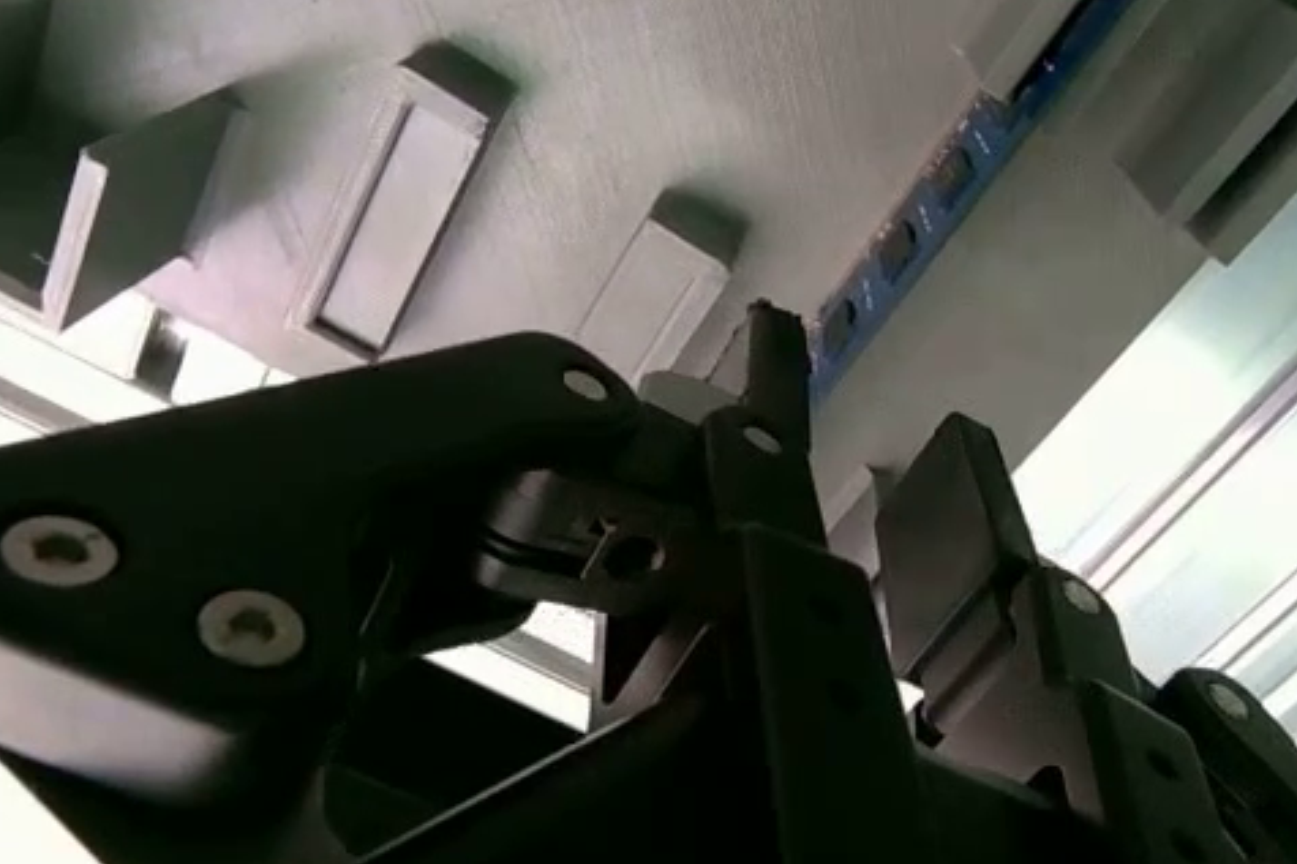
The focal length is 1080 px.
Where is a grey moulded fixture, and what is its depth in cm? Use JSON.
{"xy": [440, 115], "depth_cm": 17.7}
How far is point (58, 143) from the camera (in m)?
0.192
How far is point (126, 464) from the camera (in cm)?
7.7
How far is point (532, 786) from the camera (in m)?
0.075
